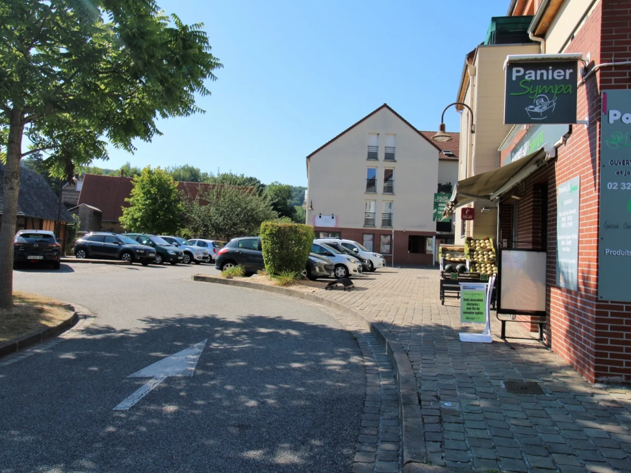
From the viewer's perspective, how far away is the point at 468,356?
21.6 ft

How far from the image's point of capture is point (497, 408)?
14.8 ft

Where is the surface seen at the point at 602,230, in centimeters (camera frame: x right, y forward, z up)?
(292, 528, 6)

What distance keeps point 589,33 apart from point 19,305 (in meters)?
9.74

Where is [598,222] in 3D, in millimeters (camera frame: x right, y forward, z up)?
(2889, 5301, 142)

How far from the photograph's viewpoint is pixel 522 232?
9475mm

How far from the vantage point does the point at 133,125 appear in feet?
32.8

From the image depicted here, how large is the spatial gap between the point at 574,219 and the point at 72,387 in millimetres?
5800

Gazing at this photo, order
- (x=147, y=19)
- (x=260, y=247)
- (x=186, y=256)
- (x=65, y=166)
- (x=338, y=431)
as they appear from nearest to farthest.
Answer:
(x=338, y=431), (x=147, y=19), (x=65, y=166), (x=260, y=247), (x=186, y=256)

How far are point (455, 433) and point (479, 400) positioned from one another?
90 centimetres

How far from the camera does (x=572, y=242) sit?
609 cm

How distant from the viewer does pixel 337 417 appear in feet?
15.3

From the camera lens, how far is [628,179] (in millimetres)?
5221

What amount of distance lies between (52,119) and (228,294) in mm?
6215

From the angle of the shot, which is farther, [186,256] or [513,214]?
[186,256]

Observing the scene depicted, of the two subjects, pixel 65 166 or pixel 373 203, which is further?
pixel 373 203

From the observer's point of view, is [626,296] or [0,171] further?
[0,171]

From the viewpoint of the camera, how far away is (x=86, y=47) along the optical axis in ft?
27.3

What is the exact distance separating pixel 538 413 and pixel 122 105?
8796mm

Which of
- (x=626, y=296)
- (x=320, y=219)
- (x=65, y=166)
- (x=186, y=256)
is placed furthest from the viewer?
(x=320, y=219)

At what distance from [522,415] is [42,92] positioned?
25.9 feet

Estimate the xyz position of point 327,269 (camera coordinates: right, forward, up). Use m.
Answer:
(0.43, 18.03, -1.13)

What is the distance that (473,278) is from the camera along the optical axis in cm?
1227
